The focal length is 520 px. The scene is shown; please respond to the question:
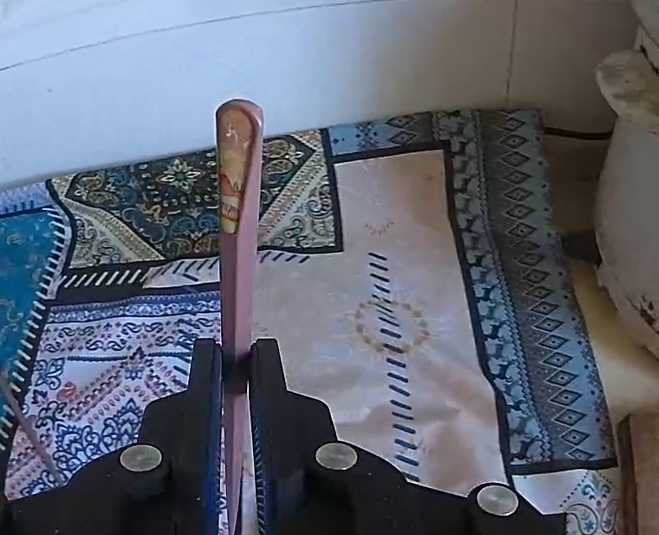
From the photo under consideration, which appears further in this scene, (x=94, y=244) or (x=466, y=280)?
(x=94, y=244)

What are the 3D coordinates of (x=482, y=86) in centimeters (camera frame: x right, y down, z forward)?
(12.3, -13.7, 37.5)

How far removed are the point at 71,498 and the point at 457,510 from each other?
58mm

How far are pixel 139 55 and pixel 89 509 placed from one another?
0.345 m

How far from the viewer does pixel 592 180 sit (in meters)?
0.403

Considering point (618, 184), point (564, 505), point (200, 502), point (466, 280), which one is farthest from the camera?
point (466, 280)

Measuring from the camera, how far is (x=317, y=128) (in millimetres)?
397

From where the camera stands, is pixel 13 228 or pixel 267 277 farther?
pixel 13 228

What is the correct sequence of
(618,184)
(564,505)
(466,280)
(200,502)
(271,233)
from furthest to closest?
(271,233) > (466,280) > (618,184) > (564,505) > (200,502)

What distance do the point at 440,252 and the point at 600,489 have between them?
21.5cm

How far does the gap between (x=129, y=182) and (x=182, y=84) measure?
3.90 inches

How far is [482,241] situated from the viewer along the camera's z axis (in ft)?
1.285

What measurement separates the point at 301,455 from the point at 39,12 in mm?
357

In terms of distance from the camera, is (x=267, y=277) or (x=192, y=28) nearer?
(x=192, y=28)

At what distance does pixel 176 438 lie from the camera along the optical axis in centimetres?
8.4

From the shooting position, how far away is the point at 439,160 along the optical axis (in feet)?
1.327

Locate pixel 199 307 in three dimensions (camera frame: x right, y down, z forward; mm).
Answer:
(-96, 31, 379)

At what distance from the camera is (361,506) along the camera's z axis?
7.0 centimetres

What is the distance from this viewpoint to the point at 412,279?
38.7 cm

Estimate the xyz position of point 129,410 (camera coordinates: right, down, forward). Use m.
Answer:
(-0.133, 0.100, 0.328)

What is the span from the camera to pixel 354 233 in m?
0.416

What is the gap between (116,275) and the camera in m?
0.404

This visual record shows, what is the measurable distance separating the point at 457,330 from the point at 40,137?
1.196ft
